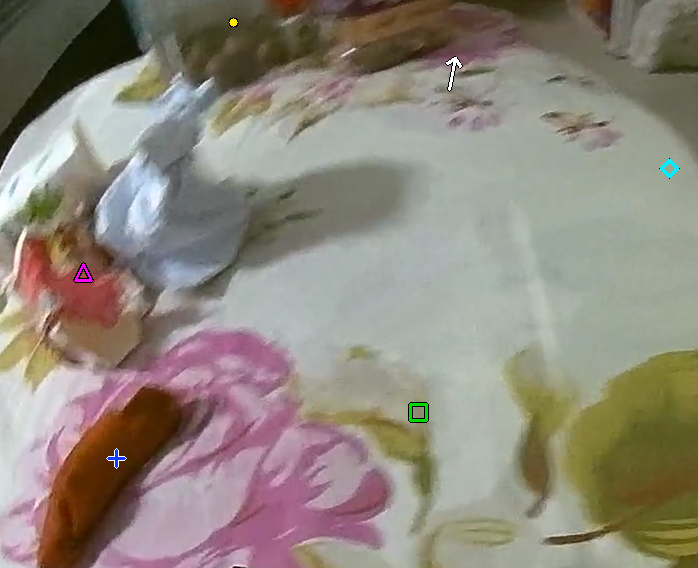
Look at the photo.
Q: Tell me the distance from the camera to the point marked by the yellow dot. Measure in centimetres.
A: 42.9 cm
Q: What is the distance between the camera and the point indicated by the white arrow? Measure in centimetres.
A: 39.1 cm
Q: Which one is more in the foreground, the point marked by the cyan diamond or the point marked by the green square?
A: the point marked by the green square
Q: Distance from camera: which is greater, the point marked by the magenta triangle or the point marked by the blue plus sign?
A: the point marked by the magenta triangle
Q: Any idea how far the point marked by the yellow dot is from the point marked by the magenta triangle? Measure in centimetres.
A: 26.9 cm
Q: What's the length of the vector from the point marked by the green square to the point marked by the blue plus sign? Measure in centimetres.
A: 11.9 cm
